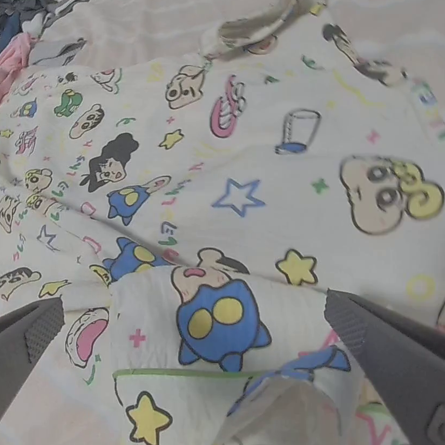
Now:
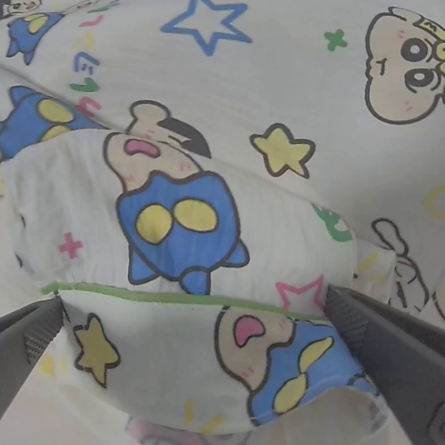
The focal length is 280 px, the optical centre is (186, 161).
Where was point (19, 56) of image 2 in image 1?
[118, 218]
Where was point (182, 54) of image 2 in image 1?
[227, 219]
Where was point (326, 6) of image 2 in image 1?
[310, 173]
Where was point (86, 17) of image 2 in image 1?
[164, 197]
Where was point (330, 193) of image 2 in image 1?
[329, 291]
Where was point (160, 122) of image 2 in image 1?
[217, 260]
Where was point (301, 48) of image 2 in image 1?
[297, 205]
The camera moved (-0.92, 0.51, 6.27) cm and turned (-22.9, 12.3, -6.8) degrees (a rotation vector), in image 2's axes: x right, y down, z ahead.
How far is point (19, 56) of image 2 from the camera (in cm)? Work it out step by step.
Match in image 1: (118, 218)
Lens distortion: too large to triangulate
Depth: about 11.8 cm
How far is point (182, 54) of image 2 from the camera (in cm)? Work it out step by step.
Match in image 1: (227, 219)
Lens distortion: small
With the camera's turn undone = (227, 219) rotated by (22.9, -12.3, 6.8) degrees = (166, 106)
Disparity in y = 106 - 54 = 52 px
Pixels from centre = 106 - 161 = -55 px
Depth = (focal length * move down - pixels from centre * move ahead) / disparity = (280 * 0.51 - (-55) * 6.27) / 52 = (142.8 - (-344.85)) / 52 = 487.65 / 52 = 9.4 cm
